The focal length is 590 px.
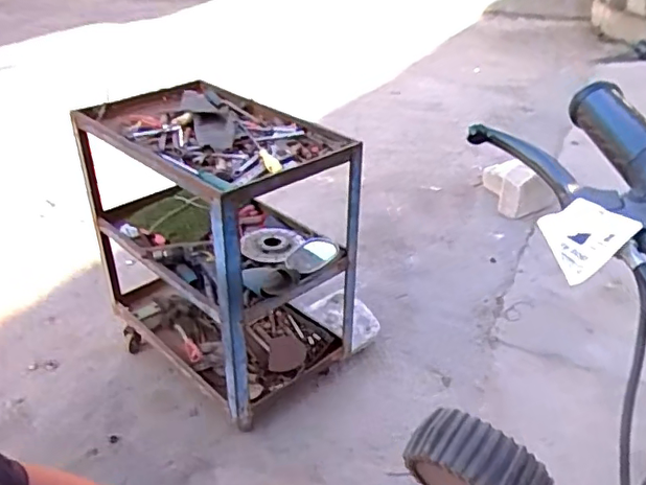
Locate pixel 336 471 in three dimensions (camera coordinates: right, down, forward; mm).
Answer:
(32, 559, 1434)

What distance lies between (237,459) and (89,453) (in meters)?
0.49

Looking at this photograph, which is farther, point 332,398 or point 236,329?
point 332,398

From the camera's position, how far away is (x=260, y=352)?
163.4cm

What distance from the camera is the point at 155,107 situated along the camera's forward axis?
1.60 m

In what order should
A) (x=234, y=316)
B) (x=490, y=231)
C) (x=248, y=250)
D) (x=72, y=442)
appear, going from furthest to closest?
1. (x=490, y=231)
2. (x=72, y=442)
3. (x=248, y=250)
4. (x=234, y=316)

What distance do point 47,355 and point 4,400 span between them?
0.592 feet

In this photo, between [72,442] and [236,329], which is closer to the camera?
[236,329]

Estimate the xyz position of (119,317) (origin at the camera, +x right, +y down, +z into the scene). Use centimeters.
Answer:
(-59.9, 22.0, 173.5)

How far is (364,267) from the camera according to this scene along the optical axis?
2188mm

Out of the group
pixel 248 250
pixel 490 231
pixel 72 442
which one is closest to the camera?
pixel 248 250

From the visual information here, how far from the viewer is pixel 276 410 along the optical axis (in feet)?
5.28

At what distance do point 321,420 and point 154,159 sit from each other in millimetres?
811

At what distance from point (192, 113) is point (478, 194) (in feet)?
5.38

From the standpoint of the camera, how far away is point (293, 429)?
60.51 inches

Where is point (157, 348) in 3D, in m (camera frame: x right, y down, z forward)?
(-0.475, 0.304, 1.688)

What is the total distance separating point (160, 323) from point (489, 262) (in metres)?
1.19

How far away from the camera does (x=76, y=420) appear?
1706 mm

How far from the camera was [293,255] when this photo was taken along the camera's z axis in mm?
1537

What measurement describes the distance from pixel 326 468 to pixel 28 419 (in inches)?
36.03

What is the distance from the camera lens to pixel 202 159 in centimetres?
134.5

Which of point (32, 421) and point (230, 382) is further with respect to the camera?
point (32, 421)

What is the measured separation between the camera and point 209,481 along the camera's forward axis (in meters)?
1.43
